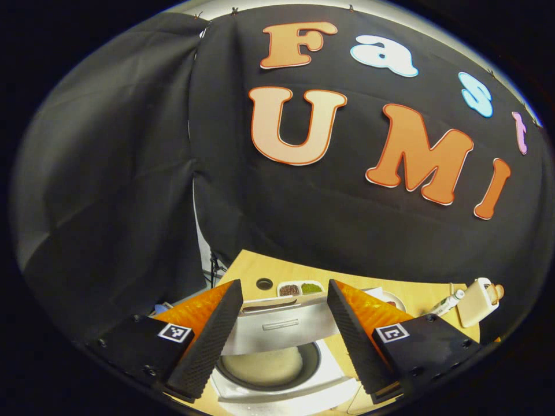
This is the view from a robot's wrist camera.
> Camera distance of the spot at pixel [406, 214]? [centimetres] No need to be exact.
approx. 54 centimetres
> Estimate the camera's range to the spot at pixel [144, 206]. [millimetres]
approx. 556 millimetres
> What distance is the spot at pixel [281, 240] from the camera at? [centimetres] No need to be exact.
approx. 79 centimetres
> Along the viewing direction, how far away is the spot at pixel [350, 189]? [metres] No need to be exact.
approx. 0.58 metres
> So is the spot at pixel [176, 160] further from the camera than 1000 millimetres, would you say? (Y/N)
N
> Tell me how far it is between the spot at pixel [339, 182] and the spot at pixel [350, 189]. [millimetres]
approx. 49 millimetres
